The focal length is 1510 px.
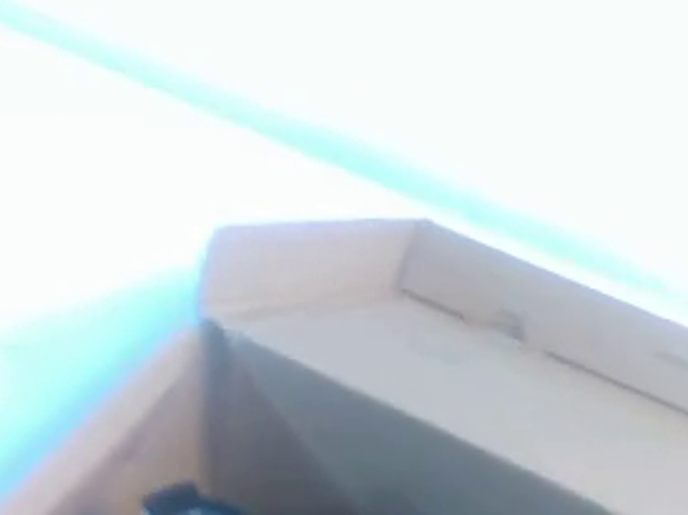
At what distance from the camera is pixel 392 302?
2.566 feet

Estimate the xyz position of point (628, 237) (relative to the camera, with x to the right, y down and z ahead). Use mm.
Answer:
(153, -11, 807)

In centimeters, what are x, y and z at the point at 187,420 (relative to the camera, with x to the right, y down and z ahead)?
(-6.7, 6.9, 64.2)

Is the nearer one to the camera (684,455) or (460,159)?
(684,455)

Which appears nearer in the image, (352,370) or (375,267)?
(352,370)

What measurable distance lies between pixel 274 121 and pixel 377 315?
8.14 inches

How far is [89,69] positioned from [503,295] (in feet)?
1.073

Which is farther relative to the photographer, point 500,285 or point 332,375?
point 500,285

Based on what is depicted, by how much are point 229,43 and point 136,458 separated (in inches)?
13.83

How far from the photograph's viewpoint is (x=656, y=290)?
821 millimetres

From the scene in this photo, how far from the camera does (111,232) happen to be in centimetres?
84.9

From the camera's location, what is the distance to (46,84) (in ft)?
3.139

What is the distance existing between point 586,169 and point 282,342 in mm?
237

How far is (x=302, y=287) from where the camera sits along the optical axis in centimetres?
70.5

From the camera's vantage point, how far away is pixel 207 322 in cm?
63.1

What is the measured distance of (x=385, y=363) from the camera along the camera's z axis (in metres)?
0.662

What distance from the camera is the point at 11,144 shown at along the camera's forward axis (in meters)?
0.906

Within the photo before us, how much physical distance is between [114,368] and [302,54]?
0.218m

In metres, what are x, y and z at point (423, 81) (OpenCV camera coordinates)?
(0.043, -0.095, 0.827)

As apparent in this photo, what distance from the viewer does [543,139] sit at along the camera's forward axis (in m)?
0.803

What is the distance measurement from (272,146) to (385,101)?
9.8cm
